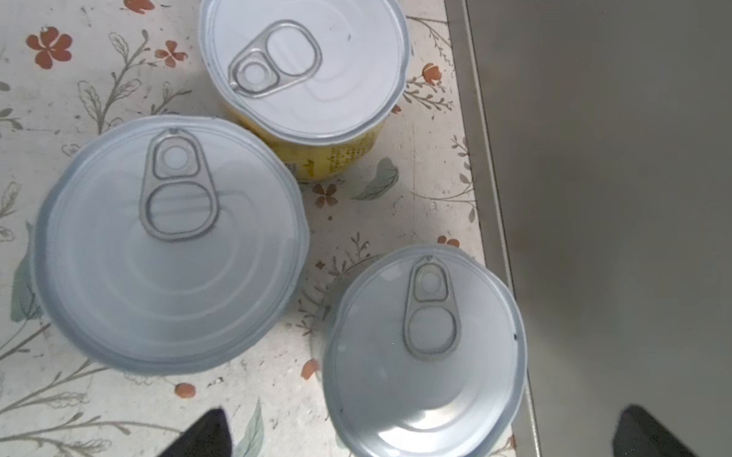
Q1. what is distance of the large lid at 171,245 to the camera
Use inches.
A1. 5.4 inches

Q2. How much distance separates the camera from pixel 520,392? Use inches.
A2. 6.0 inches

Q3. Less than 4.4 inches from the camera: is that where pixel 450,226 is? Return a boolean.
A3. false

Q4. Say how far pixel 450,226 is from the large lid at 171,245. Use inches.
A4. 5.2 inches

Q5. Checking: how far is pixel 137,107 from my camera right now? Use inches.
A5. 7.8 inches

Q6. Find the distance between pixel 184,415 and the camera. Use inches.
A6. 7.4 inches

